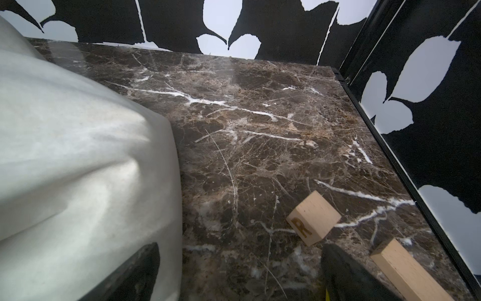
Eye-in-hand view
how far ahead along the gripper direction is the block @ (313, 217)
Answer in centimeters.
Still 4.7cm.
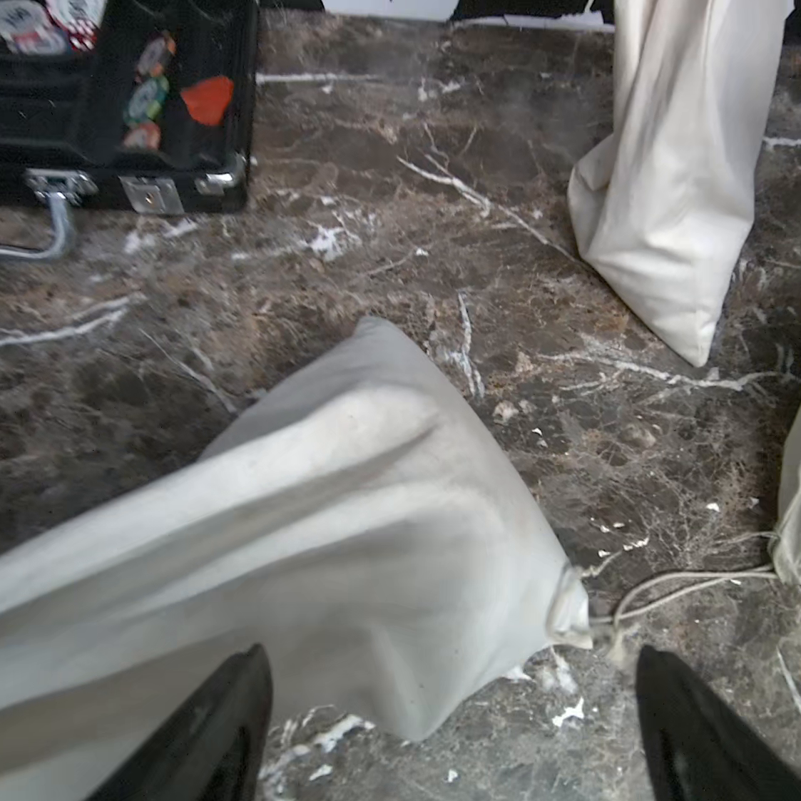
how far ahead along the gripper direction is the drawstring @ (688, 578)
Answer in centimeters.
Still 13.8cm.
